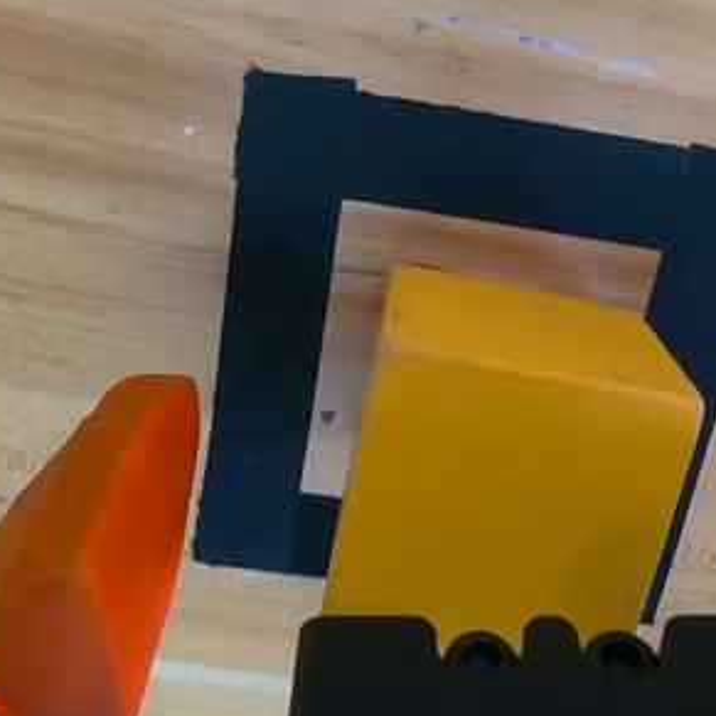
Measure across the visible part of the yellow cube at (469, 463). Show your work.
Actual span ≈ 3.8 cm
Edges: (358, 440), (675, 507)
Span in the image = √((675 − 358)² + (507 − 440)²) = 324 px
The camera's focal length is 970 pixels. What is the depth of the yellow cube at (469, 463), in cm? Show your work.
Distance = focal length × actual span ÷ span in the image = 970 × 3.8 ÷ 324 = 11.4 cm
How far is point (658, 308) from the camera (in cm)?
19.0
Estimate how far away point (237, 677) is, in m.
0.22
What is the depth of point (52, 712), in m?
0.09
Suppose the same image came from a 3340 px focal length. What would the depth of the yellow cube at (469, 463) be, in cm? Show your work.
Distance = focal length × actual span ÷ span in the image = 3340 × 3.8 ÷ 324 = 39.2 cm
